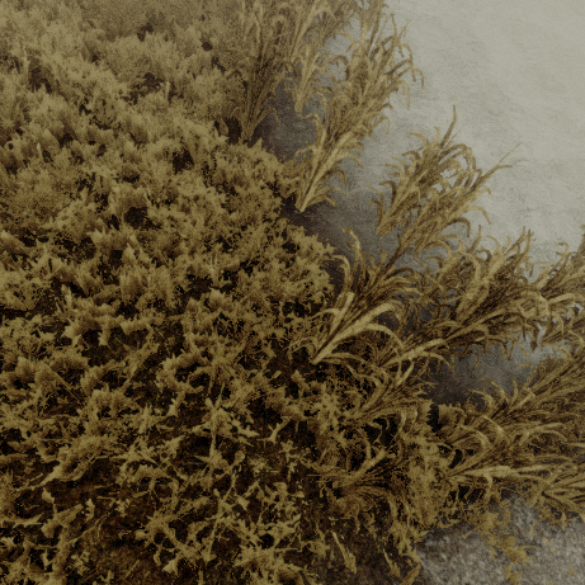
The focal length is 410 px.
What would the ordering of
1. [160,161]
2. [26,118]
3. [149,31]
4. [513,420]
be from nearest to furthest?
[513,420] → [160,161] → [26,118] → [149,31]

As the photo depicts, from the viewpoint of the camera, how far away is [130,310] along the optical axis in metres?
4.48

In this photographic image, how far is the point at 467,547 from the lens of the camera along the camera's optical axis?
359 centimetres

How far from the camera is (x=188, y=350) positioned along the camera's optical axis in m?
4.30

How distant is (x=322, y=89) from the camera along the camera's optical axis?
258 inches

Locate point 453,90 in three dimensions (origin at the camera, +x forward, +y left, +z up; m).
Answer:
(9.15, -3.70, 4.56)

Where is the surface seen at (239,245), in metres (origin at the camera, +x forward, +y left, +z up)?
(5.00, 0.61, 0.55)

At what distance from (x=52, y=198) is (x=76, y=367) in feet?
5.44

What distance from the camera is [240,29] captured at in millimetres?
6525

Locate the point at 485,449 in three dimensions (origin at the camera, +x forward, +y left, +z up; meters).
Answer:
(3.38, -1.73, -1.41)

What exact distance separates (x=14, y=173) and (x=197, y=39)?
346 centimetres

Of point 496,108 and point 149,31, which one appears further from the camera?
point 496,108

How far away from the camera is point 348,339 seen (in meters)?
3.90

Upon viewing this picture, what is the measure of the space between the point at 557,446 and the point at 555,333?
1928 mm

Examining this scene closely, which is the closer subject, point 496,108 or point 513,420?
point 513,420

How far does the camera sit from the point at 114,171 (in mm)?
4888

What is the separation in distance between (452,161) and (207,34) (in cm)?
459

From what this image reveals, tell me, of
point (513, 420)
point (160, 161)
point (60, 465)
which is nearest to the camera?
point (60, 465)

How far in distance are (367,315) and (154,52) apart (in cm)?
506

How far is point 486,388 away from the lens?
16.9 feet

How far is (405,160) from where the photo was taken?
7254 millimetres

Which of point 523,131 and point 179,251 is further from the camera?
point 523,131

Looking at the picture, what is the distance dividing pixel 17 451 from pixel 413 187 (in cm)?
488
